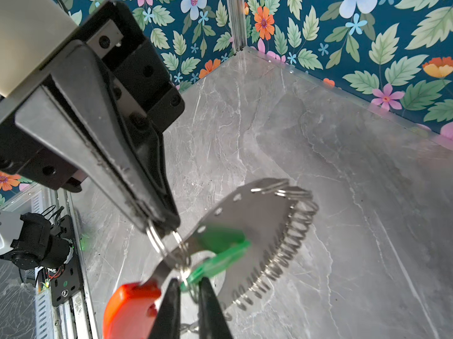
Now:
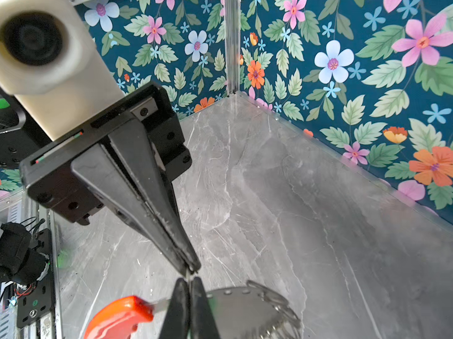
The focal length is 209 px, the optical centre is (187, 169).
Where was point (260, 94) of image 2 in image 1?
[271, 45]
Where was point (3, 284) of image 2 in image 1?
[36, 269]
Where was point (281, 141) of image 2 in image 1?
[297, 96]
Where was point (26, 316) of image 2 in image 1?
[59, 296]
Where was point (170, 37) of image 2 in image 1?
out of view
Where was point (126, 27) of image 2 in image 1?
out of view
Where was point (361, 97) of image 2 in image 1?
[394, 26]
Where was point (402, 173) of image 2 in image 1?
[447, 113]
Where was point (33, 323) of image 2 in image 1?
[66, 301]
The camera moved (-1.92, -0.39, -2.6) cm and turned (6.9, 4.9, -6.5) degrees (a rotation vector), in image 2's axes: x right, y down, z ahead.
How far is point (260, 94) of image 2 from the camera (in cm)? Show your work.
Match in image 1: (271, 45)
Lens distortion: small, but non-square pixels can throw off triangulation
Depth ≈ 72.9 cm
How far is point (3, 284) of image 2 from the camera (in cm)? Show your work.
Match in image 1: (36, 269)
Lens distortion: small, but non-square pixels can throw off triangulation
Depth ≈ 46.5 cm
